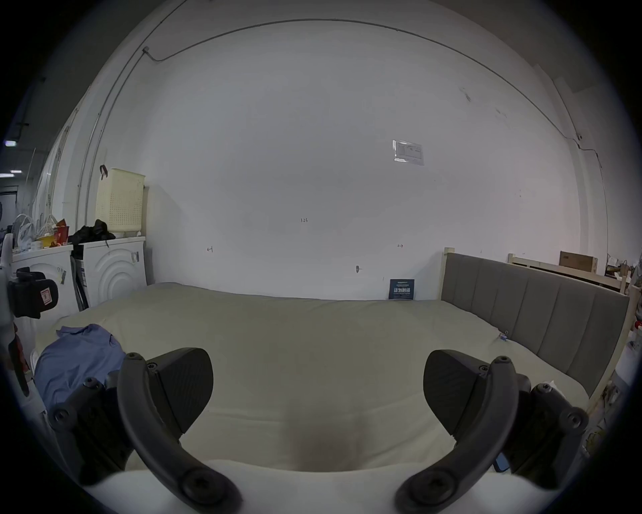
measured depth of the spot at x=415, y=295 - 46 in
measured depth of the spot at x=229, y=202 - 44 in
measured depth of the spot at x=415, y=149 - 42 in
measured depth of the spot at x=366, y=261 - 45 in
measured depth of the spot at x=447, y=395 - 2 in
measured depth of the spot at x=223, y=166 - 43 in
